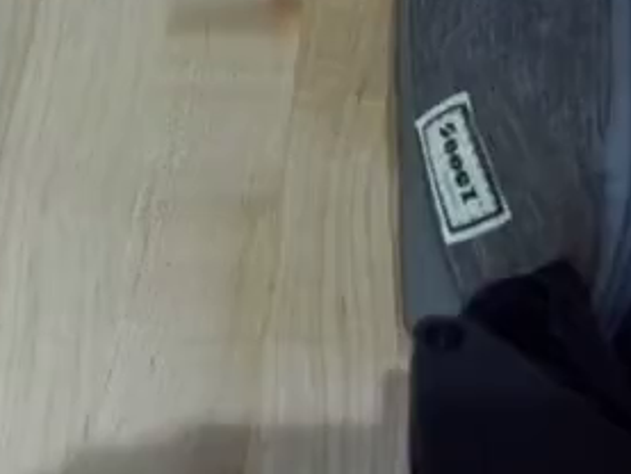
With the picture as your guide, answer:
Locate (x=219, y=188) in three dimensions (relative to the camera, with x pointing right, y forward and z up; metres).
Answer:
(-0.030, 0.272, 0.016)

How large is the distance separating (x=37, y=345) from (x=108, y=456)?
41mm

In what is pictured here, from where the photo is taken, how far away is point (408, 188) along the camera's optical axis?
23.5cm

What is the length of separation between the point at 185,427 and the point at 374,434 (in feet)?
0.182

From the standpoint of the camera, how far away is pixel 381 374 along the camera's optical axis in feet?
0.821

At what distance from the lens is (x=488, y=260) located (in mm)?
206

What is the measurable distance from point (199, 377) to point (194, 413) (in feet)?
0.035

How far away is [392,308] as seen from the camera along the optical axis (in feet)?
0.841

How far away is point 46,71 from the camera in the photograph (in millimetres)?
289

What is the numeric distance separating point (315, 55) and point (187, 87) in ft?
0.146

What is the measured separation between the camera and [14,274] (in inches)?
10.53

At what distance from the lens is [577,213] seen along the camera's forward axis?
186 mm

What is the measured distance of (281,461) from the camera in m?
0.244

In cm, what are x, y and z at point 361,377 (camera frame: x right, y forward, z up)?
(1.4, 25.1, -4.2)

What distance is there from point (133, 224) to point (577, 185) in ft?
0.475

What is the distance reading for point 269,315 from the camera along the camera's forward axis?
258 millimetres

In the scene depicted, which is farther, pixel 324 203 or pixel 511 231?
pixel 324 203

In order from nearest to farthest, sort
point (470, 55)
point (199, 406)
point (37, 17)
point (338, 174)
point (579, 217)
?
point (579, 217), point (470, 55), point (199, 406), point (338, 174), point (37, 17)

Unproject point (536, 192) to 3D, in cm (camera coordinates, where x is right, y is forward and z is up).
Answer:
(5.3, 19.5, 1.1)

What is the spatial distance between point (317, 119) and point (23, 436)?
0.432ft

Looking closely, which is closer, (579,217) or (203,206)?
(579,217)

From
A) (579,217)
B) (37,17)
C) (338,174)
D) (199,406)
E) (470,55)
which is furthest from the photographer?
(37,17)

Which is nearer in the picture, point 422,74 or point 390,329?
point 422,74
